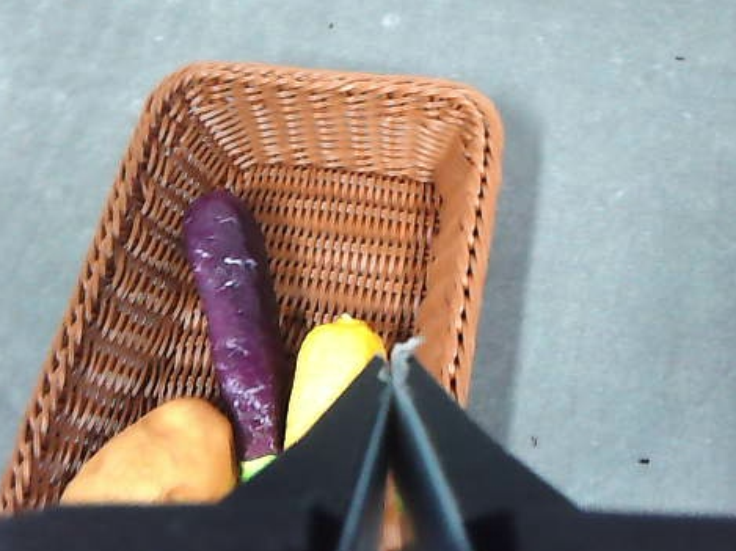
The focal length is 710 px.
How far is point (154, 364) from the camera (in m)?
0.36
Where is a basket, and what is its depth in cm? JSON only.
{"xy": [366, 176], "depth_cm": 41.6}
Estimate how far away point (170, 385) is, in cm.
36.3
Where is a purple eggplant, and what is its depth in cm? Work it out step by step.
Position in the image: (223, 239)
Edge pixels: (210, 339), (276, 323)
Span in the image = √((276 - 210)² + (339 - 323)²) = 68 px
True span ≈ 3.1 cm
Distance = focal length × true span / span in the image = 710 × 3.1 / 68 = 32.4 cm
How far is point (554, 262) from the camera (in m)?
0.39
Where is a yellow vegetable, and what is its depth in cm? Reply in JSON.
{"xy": [335, 352], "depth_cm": 32.7}
